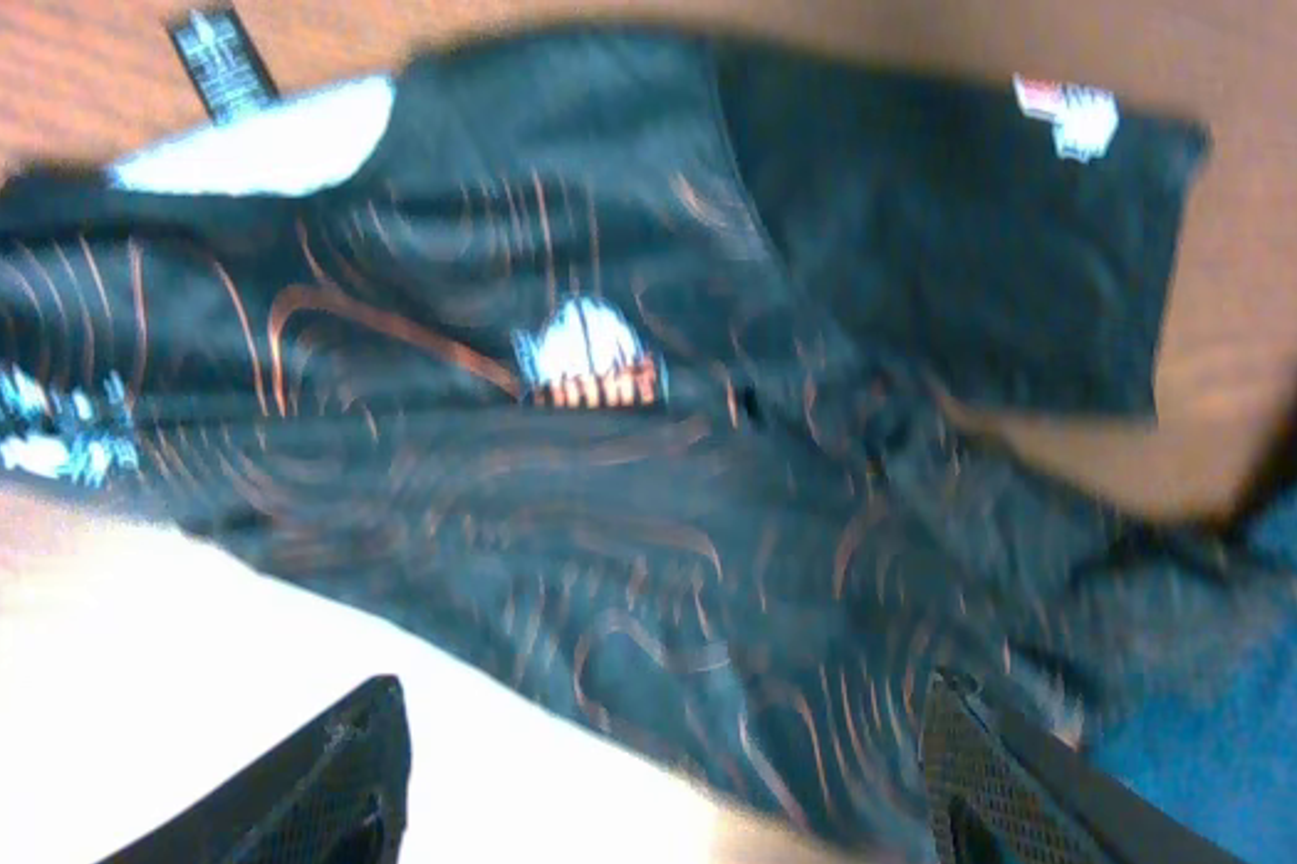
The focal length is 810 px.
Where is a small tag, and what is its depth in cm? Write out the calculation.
Location: (219, 58)
Edge pixels: (190, 77), (250, 48)
Size in the image = sqrt((250 - 190)^2 + (77 - 48)^2) = 67 px
True size: about 2.9 cm
Depth = focal length * true size / size in the image = 810 * 2.9 / 67 = 35.1 cm
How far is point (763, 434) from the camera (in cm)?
39.4
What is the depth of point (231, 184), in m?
0.35
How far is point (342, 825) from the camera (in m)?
0.08
